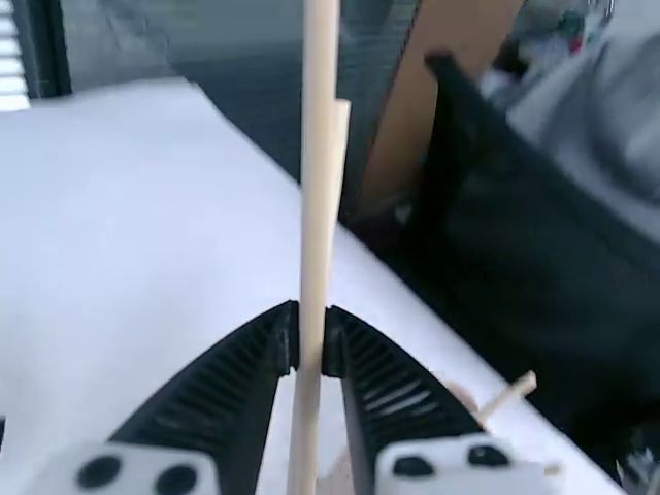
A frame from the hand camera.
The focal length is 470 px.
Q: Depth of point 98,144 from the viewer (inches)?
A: 22.1 inches.
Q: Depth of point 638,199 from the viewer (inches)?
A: 19.5 inches.
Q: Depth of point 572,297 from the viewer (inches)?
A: 18.5 inches.
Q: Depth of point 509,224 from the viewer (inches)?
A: 19.6 inches.
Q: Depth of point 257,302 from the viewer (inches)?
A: 18.1 inches.
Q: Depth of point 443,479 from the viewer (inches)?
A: 2.8 inches.
